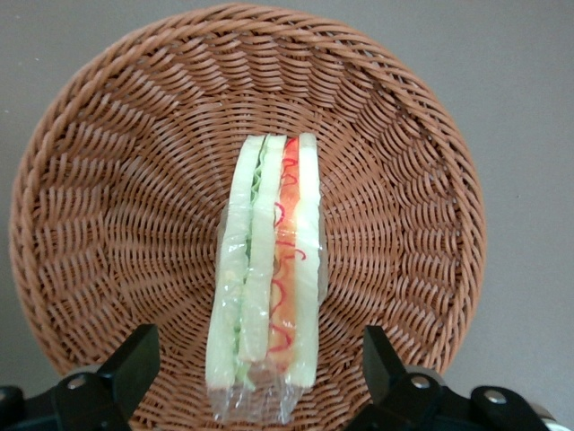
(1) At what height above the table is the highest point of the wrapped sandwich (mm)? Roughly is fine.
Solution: 132 mm
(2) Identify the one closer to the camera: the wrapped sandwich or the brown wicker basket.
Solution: the wrapped sandwich
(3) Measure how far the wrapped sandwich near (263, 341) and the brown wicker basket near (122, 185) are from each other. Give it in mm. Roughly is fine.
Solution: 166 mm
